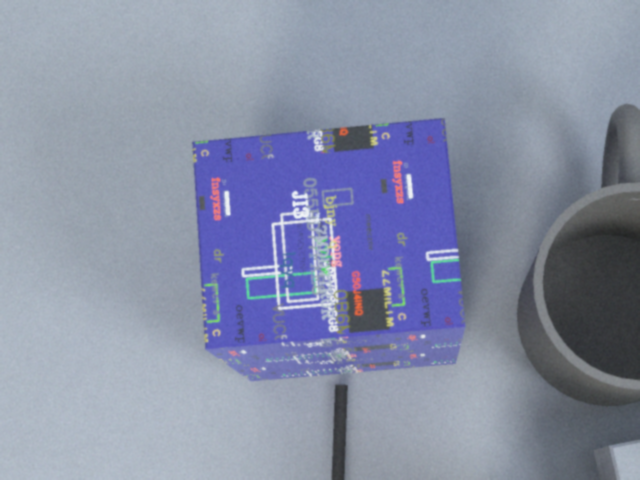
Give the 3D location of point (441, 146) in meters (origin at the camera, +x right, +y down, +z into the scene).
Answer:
(0.038, -0.029, 0.432)

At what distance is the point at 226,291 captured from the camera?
0.428 m

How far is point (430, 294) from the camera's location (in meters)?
0.423

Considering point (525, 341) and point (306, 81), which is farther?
point (306, 81)

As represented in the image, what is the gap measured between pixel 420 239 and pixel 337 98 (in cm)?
14.8

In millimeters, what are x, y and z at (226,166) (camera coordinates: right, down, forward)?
(-29, -23, 436)

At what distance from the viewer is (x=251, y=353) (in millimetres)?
447

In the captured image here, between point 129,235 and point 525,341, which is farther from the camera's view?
point 129,235

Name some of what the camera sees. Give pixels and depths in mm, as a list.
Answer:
- mug (591, 283): 536 mm

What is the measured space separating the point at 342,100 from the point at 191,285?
0.316 ft

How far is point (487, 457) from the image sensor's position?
1.739 ft

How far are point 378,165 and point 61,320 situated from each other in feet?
0.588

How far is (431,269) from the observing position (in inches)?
16.73

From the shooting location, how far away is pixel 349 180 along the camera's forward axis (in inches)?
17.00

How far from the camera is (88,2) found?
1.890 feet

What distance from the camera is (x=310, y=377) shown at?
0.541 metres

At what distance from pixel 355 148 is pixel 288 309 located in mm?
55

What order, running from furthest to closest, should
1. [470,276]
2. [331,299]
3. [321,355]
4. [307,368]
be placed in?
[470,276] → [307,368] → [321,355] → [331,299]
